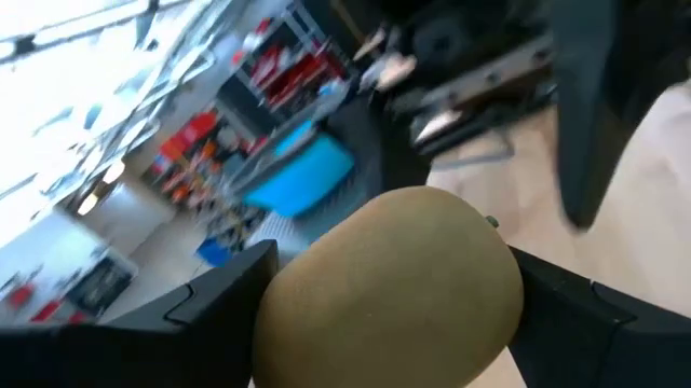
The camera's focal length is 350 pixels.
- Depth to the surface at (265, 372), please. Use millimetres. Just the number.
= 76
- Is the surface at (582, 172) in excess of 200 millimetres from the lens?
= No
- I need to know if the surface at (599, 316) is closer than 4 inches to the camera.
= Yes
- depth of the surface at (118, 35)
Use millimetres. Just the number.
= 3987
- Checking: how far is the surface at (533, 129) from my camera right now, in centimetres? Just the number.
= 52.6
